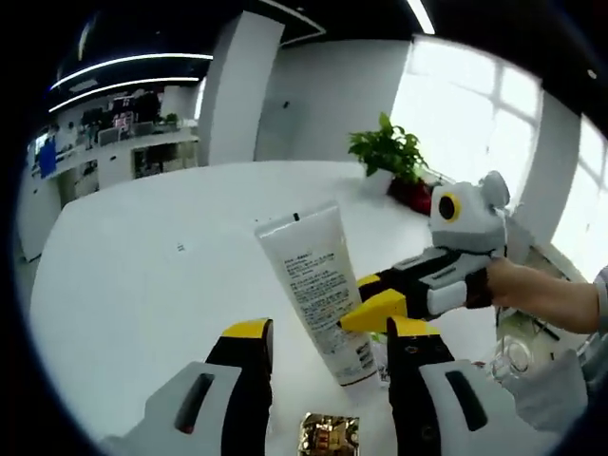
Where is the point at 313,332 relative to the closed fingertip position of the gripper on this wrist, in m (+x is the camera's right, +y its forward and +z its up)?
(-0.005, 0.010, -0.021)

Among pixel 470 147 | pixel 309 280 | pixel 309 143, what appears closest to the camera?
pixel 309 280

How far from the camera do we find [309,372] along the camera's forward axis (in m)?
0.196

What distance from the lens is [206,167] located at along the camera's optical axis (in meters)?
0.753

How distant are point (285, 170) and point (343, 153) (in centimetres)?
163.5

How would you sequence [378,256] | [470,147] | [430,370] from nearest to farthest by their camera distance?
1. [430,370]
2. [378,256]
3. [470,147]

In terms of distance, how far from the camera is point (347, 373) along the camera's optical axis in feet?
0.478

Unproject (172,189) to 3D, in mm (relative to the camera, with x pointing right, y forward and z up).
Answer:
(-492, 507, 146)

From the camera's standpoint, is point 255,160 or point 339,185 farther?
point 255,160

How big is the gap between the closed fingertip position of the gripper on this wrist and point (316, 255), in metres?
0.038

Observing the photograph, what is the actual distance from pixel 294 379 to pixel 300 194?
582mm

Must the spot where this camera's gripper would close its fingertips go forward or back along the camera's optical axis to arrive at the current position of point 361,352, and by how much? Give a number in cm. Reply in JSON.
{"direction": "forward", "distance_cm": 2.0}

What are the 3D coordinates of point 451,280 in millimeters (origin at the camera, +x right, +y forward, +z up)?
(92, 121, -33)

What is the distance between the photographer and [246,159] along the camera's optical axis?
2539 mm

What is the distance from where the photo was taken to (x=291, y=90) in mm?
2365

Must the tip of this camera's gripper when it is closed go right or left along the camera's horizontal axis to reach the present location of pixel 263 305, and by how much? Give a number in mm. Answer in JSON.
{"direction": "left", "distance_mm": 84}

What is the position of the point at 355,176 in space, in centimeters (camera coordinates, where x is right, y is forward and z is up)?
(19.4, 117.9, 35.3)

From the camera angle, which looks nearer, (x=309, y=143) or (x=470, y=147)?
(x=470, y=147)

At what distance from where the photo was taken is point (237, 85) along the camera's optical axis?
68.88 inches

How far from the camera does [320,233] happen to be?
0.409ft

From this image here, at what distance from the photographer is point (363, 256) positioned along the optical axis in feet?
1.426

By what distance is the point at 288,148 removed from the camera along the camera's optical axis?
8.934 feet

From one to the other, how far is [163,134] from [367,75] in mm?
2733

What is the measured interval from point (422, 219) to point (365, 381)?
721 mm

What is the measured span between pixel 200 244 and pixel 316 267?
316mm

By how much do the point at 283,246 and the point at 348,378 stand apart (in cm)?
13.4

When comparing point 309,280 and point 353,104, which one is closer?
point 309,280
